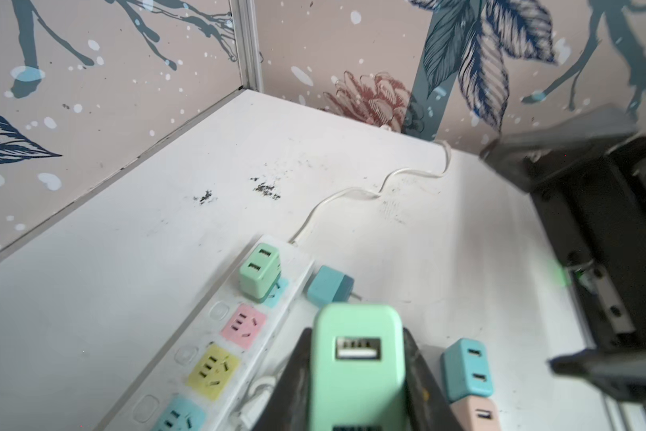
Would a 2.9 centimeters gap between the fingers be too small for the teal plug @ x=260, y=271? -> Yep
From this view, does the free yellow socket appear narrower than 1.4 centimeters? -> Nope
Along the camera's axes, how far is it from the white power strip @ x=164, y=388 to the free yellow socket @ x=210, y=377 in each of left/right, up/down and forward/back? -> Right: 3.4 centimeters, up: 0.3 centimeters, forward: 0.9 centimeters
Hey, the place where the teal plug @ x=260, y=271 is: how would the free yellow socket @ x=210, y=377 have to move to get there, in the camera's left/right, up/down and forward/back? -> Right: 3.6 centimeters, up: 8.2 centimeters, forward: 2.7 centimeters
